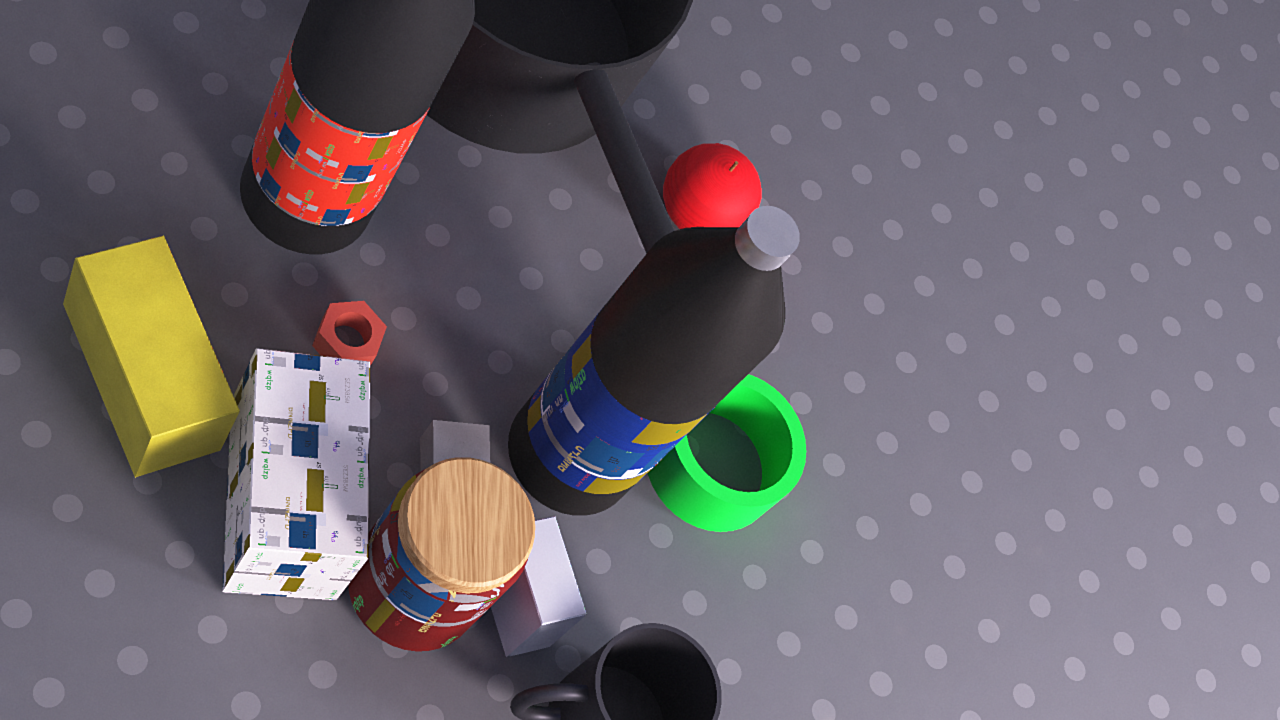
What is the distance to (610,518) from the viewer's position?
4.084 ft

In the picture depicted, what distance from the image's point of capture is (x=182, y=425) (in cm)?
109.5

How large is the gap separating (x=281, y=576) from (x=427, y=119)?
1.198ft

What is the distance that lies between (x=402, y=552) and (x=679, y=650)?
0.187 m

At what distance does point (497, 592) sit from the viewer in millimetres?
1081

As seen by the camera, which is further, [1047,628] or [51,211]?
[1047,628]

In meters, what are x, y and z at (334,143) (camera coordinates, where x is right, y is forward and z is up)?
(-0.179, 1.126, 0.127)

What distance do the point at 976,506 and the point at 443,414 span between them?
391 millimetres

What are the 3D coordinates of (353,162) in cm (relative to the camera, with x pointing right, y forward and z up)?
(-17.1, 114.3, 11.8)

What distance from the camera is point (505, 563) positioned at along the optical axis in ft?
3.508

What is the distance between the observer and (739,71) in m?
1.443

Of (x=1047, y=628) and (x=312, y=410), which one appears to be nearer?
(x=312, y=410)

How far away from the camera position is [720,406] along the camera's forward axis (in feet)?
4.255

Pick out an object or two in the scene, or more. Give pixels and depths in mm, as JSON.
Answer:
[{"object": "bottle", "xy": [654, 362], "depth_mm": 1054}]

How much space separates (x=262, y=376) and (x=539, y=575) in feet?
0.654

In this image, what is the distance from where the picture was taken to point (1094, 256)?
1499mm

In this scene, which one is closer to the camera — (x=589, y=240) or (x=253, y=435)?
(x=253, y=435)

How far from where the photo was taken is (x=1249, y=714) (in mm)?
1370
